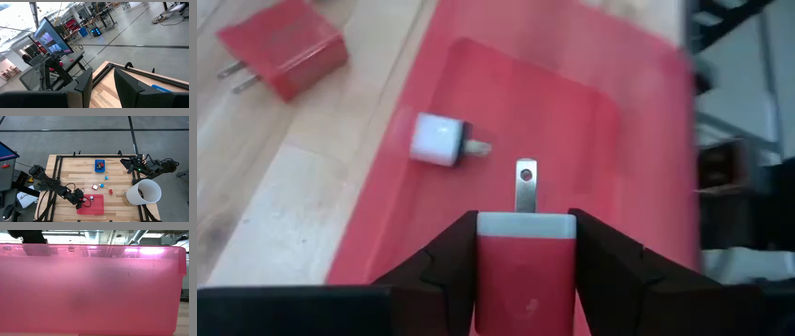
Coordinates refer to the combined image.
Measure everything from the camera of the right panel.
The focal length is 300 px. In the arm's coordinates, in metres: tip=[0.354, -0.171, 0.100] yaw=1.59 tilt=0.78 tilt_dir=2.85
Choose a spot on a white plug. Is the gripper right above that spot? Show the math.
White plug: at (438, 140)
Going straight down, the gripper lands at: (525, 224)
Error right in the picture ~ -0.028 m
Error up in the picture ~ 0.067 m
Picture right, in the arm's axes = (cos(yaw), sin(yaw)) = (cos(1.59), sin(1.59)) = (-0.019, 1.000)
Picture up, in the arm's axes = (-sin(yaw), cos(yaw)) = (-1.000, -0.019)
Move = error right * picture right + error up * picture up = -0.028 * (-0.019, 1.000) + 0.067 * (-1.000, -0.019) = (-0.066, -0.029) m
Target = tip + move = (0.354, -0.171) + (-0.066, -0.029) = (0.288, -0.200) m
Distance to move = sqrt((-0.066)**2 + (-0.029)**2) = 0.072 m
Lined up (within 0.02 m)? 0.072 >= 0.02, so no
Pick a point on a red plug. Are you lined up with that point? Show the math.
Red plug: at (526, 271)
Going straight down, the gripper lands at: (525, 224)
Error right in the picture ~ -0.007 m
Error up in the picture ~ -0.018 m
Picture right, in the arm's axes = (cos(yaw), sin(yaw)) = (cos(1.59), sin(1.59)) = (-0.019, 1.000)
Picture up, in the arm's axes = (-sin(yaw), cos(yaw)) = (-1.000, -0.019)
Move = error right * picture right + error up * picture up = -0.007 * (-0.019, 1.000) + (-0.018) * (-1.000, -0.019) = (0.018, -0.007) m
Target = tip + move = (0.354, -0.171) + (0.018, -0.007) = (0.372, -0.178) m
Distance to move = sqrt(0.018**2 + (-0.007)**2) = 0.019 m
Lined up (within 0.02 m)? 0.019 < 0.02, so yes
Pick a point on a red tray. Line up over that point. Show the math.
Red tray: at (618, 140)
Going straight down, the gripper lands at: (525, 224)
Error right in the picture ~ 0.133 m
Error up in the picture ~ 0.104 m
Picture right, in the arm's axes = (cos(yaw), sin(yaw)) = (cos(1.59), sin(1.59)) = (-0.019, 1.000)
Picture up, in the arm's axes = (-sin(yaw), cos(yaw)) = (-1.000, -0.019)
Move = error right * picture right + error up * picture up = 0.133 * (-0.019, 1.000) + 0.104 * (-1.000, -0.019) = (-0.107, 0.131) m
Target = tip + move = (0.354, -0.171) + (-0.107, 0.131) = (0.247, -0.040) m
Distance to move = sqrt((-0.107)**2 + 0.131**2) = 0.169 m
Lined up before the move (within 0.02 m)? 0.169 >= 0.02, so no
